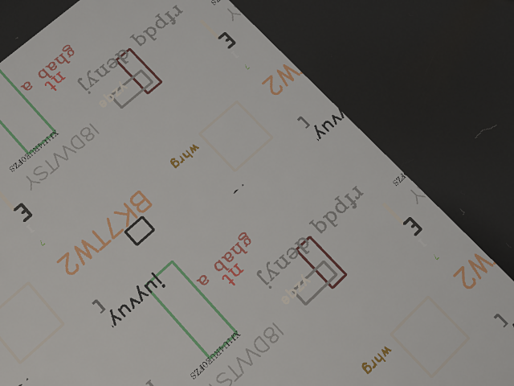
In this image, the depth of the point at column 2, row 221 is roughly 298 mm.
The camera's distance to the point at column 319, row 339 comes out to 287 mm.
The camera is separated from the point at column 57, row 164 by 305 mm.
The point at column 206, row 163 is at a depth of 306 mm.
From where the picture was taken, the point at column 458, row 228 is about 300 mm away.
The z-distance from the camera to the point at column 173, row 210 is 300 mm.
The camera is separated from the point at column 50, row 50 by 318 mm.
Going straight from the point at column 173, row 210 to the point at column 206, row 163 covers 29 mm.
